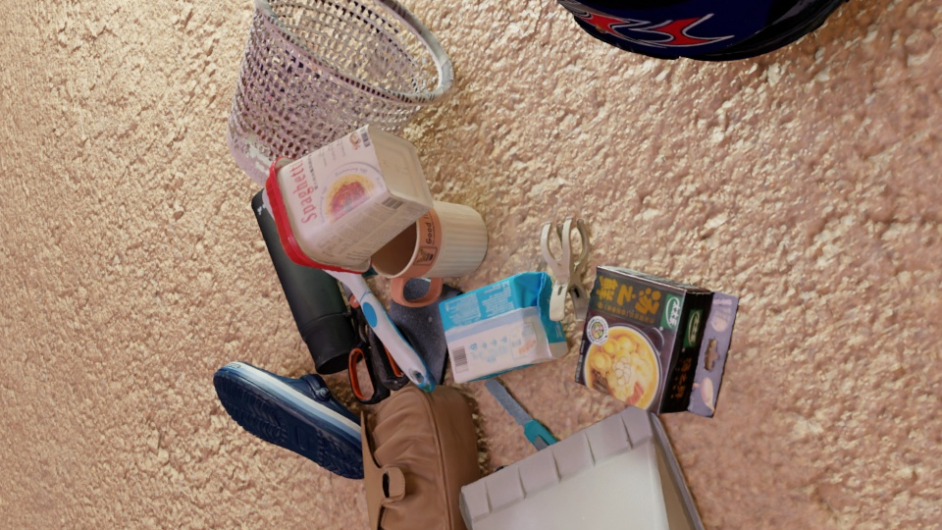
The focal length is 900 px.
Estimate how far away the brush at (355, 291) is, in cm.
100.2
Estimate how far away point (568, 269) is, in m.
0.851
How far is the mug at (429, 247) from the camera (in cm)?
94.8
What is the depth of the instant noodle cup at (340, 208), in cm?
86.3
